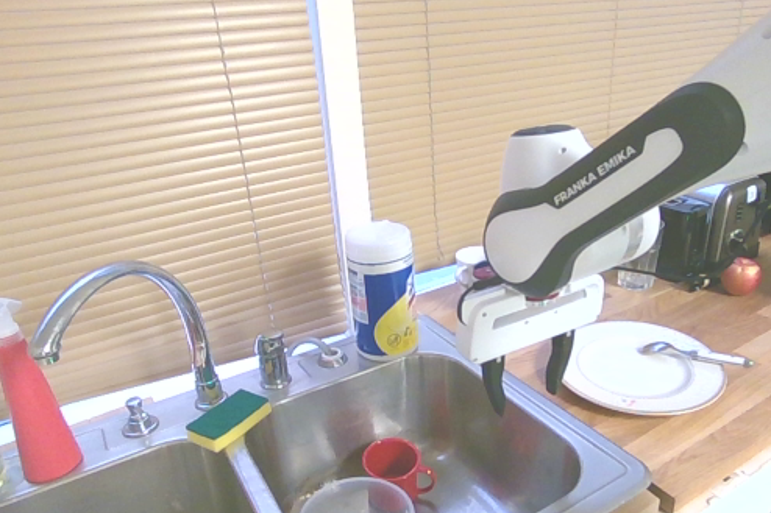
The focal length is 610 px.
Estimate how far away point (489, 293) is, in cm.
69.2
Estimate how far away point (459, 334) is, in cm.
70.5
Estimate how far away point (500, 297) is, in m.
0.687
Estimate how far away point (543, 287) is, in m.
0.545
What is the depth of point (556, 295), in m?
0.707
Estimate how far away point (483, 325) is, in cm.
68.4
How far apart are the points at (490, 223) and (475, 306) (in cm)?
14.1
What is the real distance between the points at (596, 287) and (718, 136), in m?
0.363
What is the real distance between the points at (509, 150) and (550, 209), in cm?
15.7
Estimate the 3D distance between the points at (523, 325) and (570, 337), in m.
0.094
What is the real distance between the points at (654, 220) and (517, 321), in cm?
19.7
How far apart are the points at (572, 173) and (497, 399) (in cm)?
36.0
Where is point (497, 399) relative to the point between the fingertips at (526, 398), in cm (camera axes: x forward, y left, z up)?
-3.2, 4.3, 0.5
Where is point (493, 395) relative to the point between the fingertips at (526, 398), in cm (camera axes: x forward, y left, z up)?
-2.9, 4.6, 1.0
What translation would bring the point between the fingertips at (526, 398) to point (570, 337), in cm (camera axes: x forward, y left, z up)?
-1.7, -5.2, 8.1
